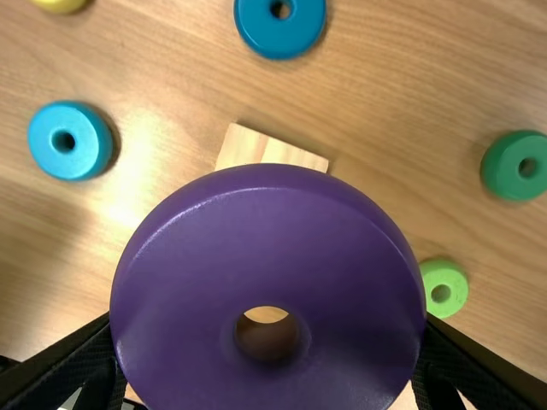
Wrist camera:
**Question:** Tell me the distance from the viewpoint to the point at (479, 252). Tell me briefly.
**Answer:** Roughly 300 mm.

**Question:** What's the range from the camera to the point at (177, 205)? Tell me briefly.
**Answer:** Estimated at 70 mm.

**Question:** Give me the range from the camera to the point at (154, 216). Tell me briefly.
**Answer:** The depth is 73 mm.

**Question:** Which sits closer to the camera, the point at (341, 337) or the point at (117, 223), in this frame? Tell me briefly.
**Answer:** The point at (341, 337) is the nearer one.

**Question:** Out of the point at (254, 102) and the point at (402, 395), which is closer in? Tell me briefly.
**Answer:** The point at (254, 102), it seems.

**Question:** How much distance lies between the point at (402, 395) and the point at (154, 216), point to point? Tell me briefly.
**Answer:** It comes to 362 mm.

